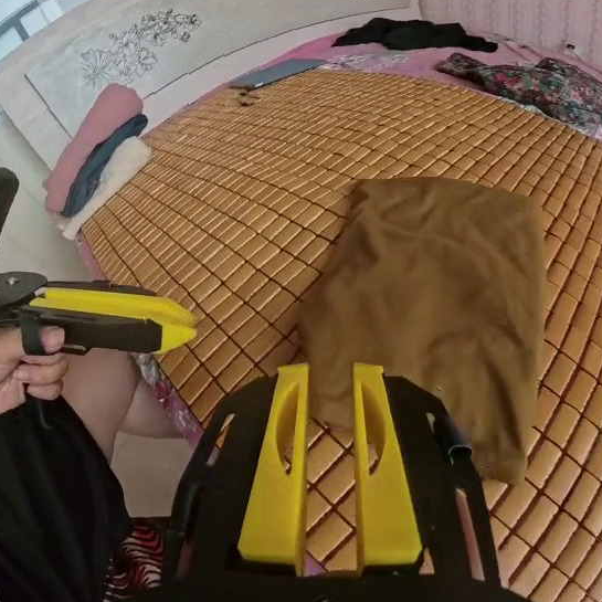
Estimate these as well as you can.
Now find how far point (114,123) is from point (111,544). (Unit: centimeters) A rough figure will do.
78 cm
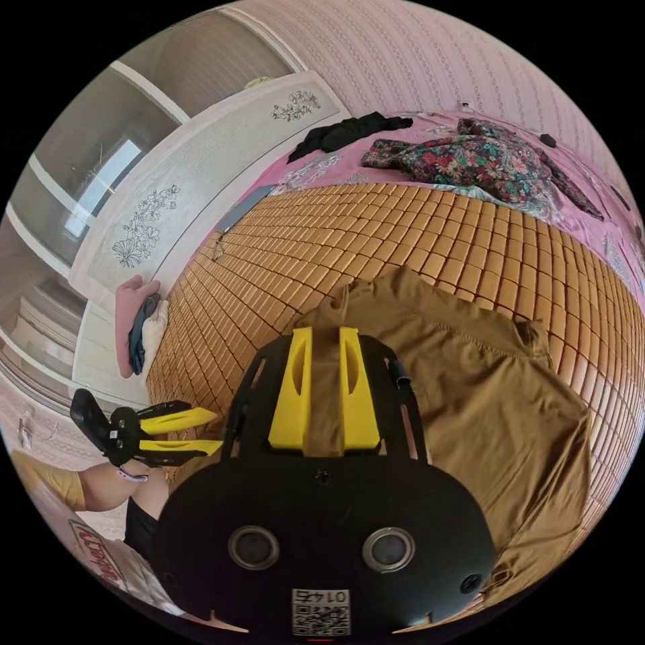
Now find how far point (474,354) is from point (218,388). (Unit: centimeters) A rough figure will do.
34 cm
